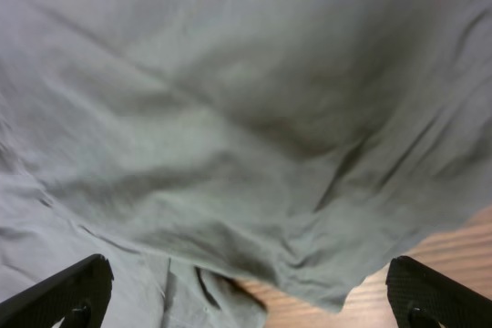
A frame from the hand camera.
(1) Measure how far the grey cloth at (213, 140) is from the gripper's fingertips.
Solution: approx. 12.5 cm
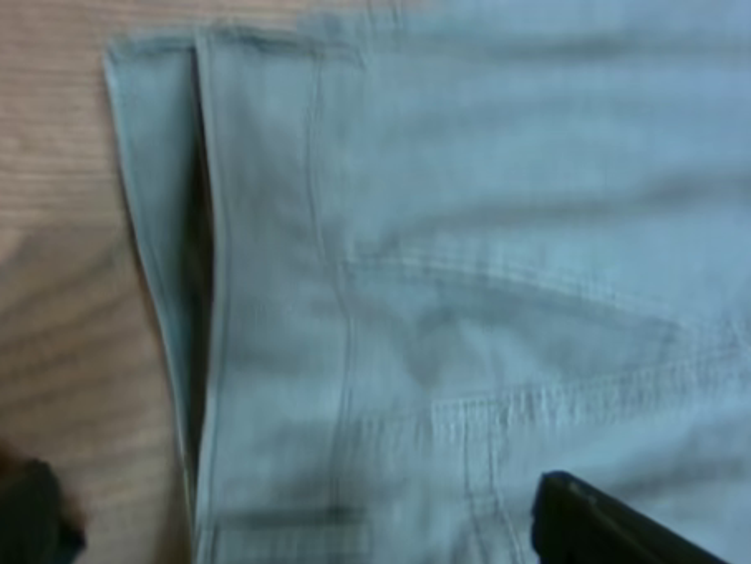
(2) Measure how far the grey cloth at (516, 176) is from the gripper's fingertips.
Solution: approx. 15.4 cm
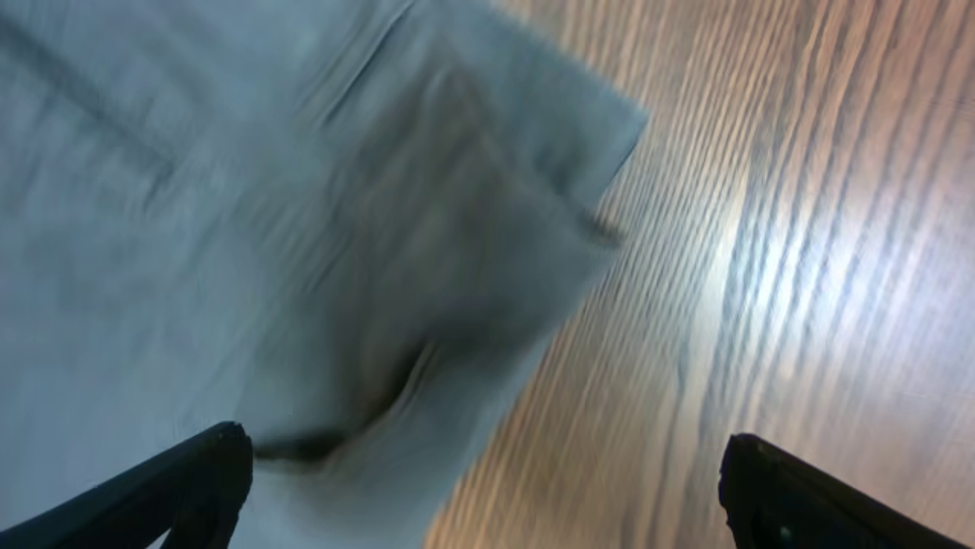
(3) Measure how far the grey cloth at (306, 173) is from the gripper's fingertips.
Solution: approx. 12.3 cm
